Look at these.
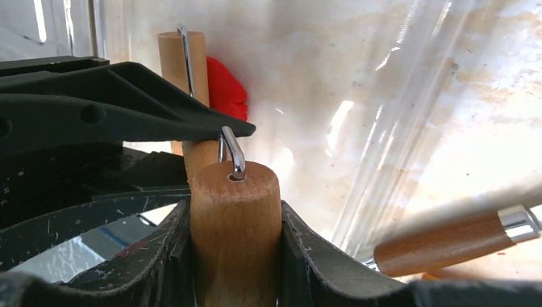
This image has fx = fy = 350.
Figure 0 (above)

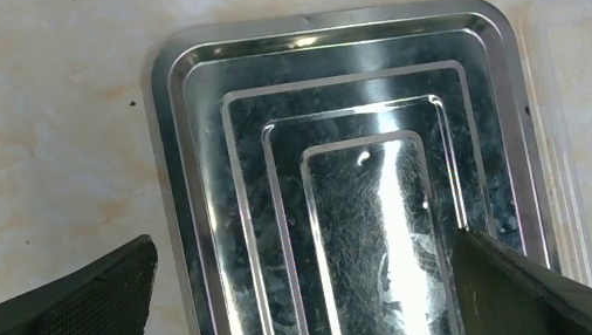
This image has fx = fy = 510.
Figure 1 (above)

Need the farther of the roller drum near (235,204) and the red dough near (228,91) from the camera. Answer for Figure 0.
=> The red dough
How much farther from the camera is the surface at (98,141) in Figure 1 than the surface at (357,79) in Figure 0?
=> 0.099 meters
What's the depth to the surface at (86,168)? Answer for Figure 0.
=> 0.172 meters
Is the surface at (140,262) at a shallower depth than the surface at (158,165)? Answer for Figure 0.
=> Yep
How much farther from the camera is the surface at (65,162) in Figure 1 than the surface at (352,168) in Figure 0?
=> 0.068 meters
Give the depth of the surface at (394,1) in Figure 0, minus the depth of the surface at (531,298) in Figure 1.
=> 0.088 meters
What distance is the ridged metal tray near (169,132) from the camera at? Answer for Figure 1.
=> 0.318 meters
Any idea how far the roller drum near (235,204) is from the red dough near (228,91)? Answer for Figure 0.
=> 0.163 meters
